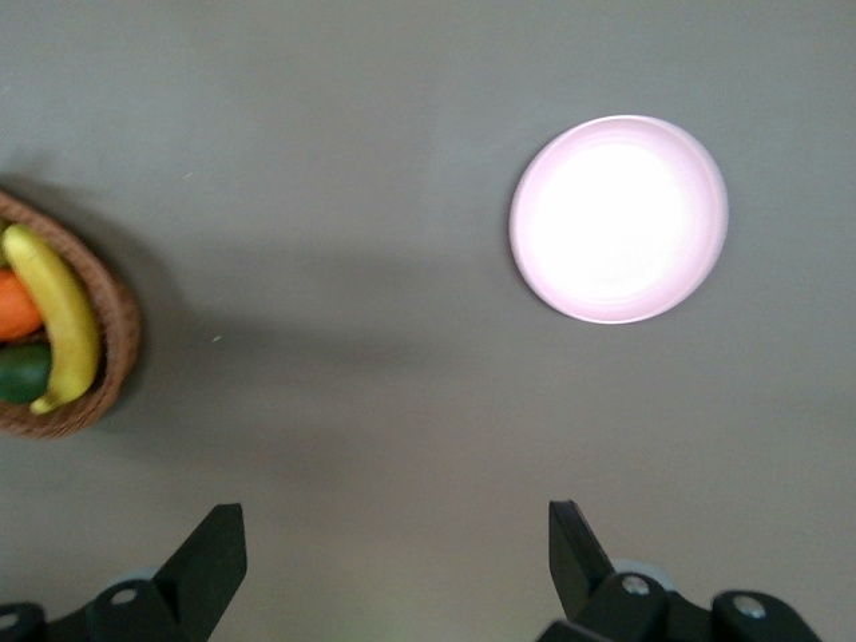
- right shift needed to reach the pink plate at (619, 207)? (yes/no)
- yes
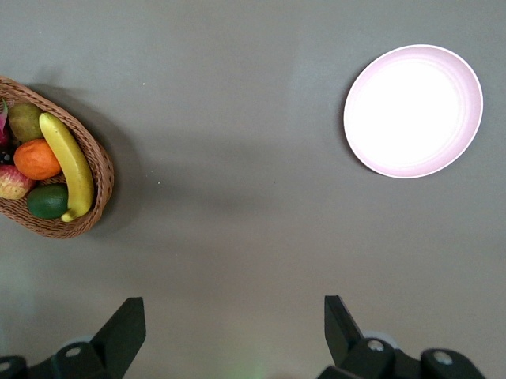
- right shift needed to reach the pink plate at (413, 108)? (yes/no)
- yes
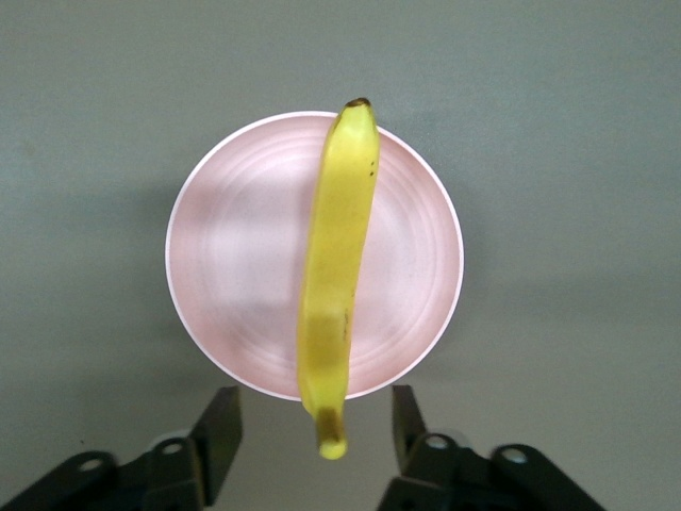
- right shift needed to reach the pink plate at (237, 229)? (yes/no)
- no
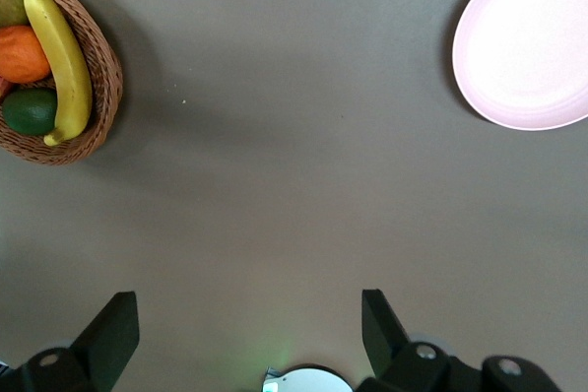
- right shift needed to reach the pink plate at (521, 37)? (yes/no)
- yes
